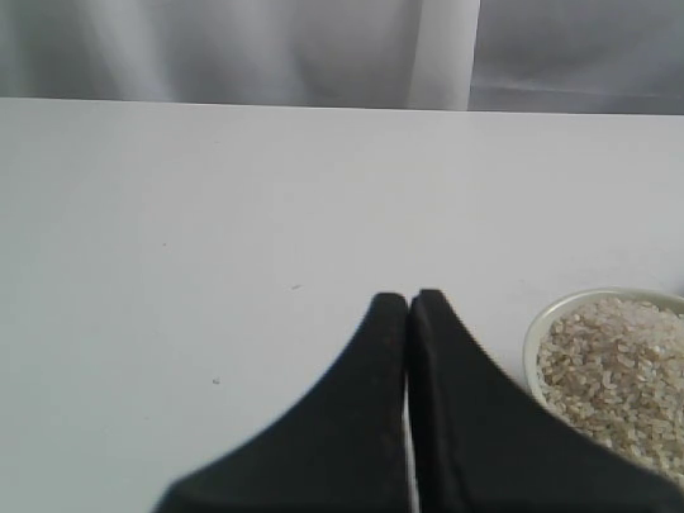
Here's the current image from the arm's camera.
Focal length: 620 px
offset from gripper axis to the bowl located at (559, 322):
Right: 8.0 cm, down: 10.6 cm
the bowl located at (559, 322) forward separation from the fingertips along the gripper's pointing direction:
18.3 cm
